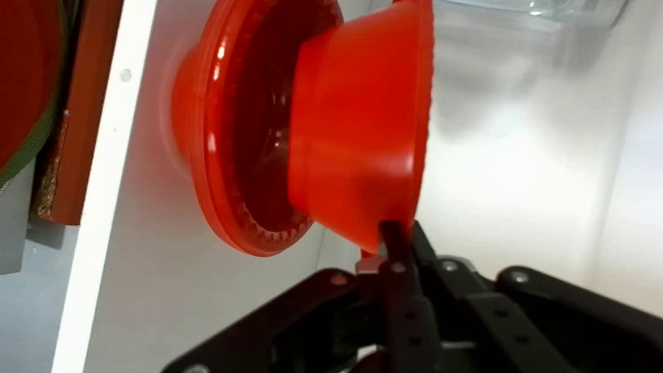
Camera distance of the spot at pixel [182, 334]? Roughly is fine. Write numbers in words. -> Twenty-six centimetres.
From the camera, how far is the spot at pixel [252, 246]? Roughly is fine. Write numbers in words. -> Twenty-one centimetres.
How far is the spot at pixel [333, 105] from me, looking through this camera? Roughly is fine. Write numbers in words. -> Seventeen centimetres.
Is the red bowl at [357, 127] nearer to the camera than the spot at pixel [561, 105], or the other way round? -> The red bowl at [357, 127].
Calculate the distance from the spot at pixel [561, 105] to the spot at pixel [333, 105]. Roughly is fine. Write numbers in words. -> Thirty-two centimetres.
